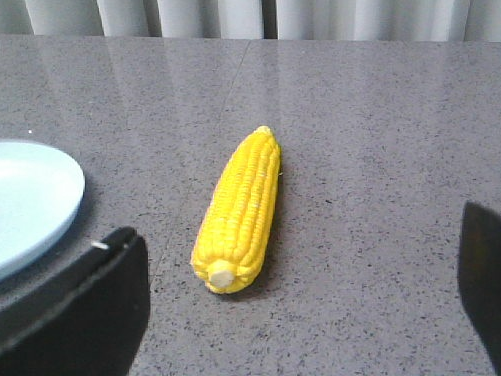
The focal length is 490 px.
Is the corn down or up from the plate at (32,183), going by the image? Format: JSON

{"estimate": "down"}

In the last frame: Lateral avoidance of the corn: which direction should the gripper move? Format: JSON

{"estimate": "right"}

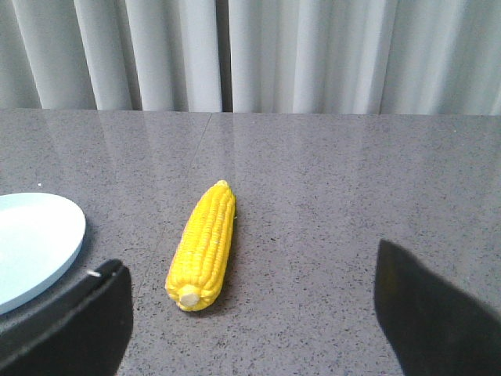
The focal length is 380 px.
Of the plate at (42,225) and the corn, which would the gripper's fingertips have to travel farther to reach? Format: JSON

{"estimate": "plate"}

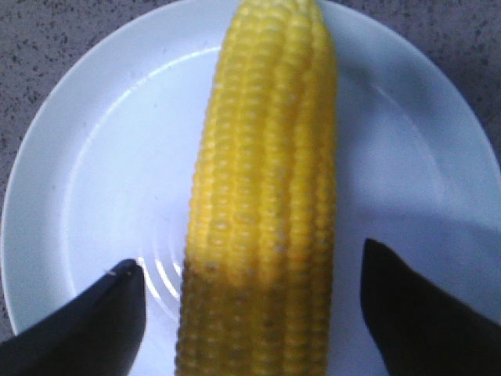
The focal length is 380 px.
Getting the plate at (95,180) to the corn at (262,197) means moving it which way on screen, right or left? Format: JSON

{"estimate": "right"}

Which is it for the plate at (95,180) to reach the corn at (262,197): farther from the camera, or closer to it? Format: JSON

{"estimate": "closer"}

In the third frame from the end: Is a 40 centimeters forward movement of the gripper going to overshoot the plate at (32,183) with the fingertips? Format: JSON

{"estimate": true}

